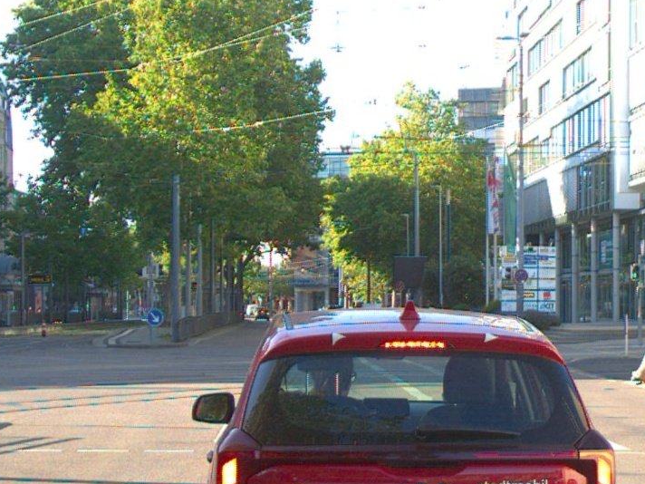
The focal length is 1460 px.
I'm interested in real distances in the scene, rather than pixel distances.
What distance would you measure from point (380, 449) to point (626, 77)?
72.2 metres

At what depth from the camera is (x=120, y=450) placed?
50.1 ft

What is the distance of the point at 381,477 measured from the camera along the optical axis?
5.07m

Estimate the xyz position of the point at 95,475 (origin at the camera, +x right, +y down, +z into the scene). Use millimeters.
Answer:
(-2017, 1983, 13178)

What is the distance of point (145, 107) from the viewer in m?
65.3

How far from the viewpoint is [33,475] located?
13.2 m

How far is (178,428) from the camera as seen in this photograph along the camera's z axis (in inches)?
714

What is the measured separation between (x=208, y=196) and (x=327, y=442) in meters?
60.5

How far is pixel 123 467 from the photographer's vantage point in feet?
45.3

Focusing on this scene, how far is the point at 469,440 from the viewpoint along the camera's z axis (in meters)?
5.07

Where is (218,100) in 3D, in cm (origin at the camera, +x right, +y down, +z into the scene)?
(-445, -583, 6411)

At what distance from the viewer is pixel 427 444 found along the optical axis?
16.6 ft

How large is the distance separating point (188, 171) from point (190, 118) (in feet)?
8.80

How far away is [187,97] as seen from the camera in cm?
6306

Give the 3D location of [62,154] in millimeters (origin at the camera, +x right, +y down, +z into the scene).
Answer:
(-13986, -4447, 80398)
